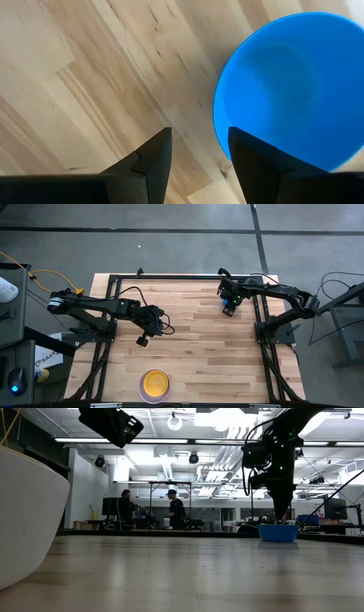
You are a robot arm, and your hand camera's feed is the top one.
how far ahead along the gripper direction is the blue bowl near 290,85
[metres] 0.069 m
